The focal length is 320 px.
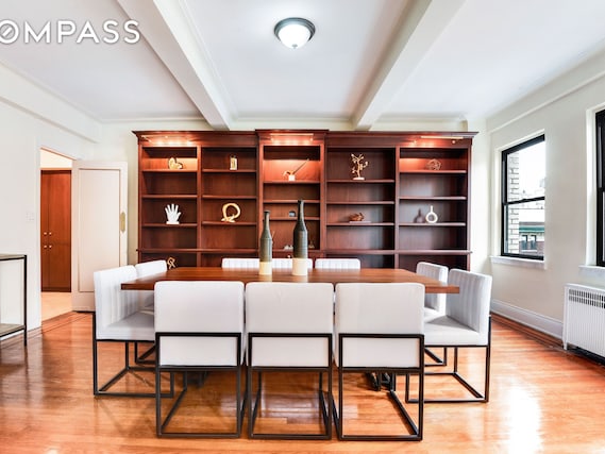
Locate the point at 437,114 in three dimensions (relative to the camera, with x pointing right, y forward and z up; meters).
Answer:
(1.86, 4.54, 1.56)

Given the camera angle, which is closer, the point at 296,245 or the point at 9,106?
the point at 296,245

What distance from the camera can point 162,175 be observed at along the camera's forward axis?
4.56 meters

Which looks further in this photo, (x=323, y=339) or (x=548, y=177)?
(x=548, y=177)

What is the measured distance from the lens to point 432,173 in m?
4.65

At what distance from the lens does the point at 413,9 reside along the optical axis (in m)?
2.27

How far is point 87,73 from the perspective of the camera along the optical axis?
3178 millimetres

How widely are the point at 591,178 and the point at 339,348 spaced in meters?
3.11

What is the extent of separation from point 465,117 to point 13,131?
5535mm

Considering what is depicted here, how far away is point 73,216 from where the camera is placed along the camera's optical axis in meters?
4.24

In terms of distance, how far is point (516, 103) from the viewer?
4141mm

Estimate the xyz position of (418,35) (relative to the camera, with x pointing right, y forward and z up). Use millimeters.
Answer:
(820, 2328, 1360)

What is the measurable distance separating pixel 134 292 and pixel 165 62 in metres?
1.88

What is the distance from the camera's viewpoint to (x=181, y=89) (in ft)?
11.8

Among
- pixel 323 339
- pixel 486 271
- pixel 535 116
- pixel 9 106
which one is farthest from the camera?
pixel 486 271

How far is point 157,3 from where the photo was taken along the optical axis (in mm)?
1914

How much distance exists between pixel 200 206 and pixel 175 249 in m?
0.65

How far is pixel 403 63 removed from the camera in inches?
107

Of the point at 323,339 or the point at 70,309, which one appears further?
the point at 70,309

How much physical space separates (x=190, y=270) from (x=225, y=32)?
1923 mm

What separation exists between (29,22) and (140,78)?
968 millimetres

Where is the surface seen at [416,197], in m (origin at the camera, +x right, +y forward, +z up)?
(1.53, 4.43, 0.40)

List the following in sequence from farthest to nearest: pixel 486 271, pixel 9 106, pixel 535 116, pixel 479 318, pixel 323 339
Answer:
pixel 486 271, pixel 535 116, pixel 9 106, pixel 479 318, pixel 323 339
